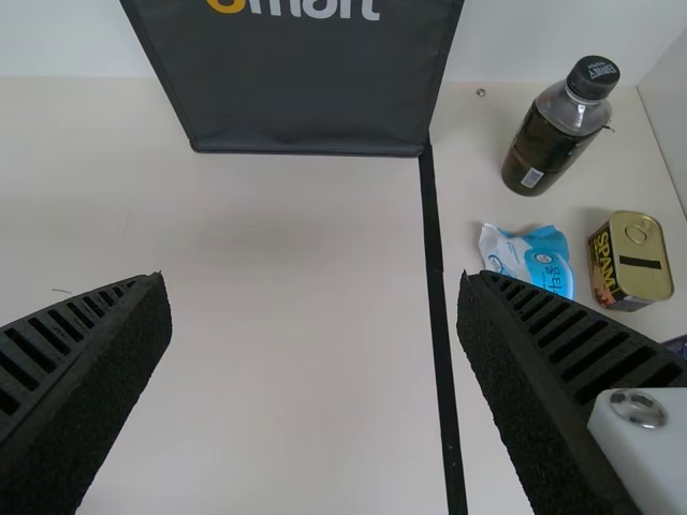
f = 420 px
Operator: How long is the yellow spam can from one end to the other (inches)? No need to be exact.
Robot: 4
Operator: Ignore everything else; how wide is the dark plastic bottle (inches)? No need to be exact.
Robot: 3
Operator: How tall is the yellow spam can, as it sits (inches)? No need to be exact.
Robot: 2
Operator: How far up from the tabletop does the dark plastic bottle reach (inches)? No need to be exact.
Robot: 7
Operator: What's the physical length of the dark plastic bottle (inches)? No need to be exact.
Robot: 7
